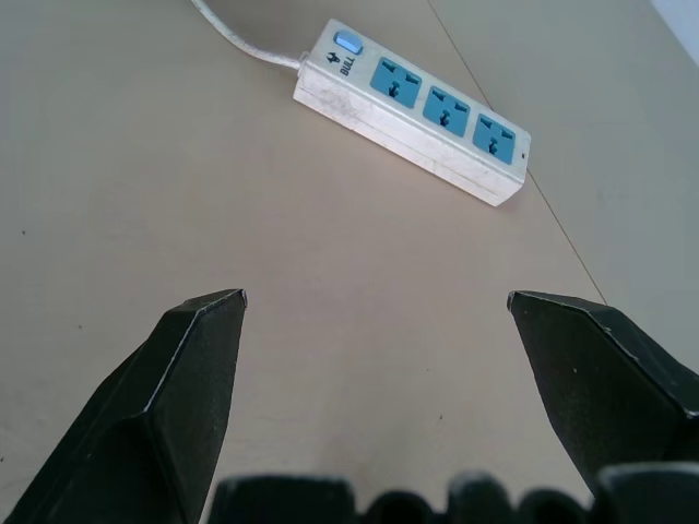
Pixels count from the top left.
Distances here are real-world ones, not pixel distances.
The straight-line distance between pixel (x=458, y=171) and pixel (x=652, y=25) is 513mm.
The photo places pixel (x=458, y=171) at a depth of 317mm.
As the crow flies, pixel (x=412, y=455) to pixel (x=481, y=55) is 365mm.
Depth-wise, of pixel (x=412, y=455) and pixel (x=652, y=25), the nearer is pixel (x=412, y=455).
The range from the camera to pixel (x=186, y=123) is 265mm.
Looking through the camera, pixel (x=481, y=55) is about 414mm away.
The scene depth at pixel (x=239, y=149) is 273mm.
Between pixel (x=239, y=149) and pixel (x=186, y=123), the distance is 35mm.
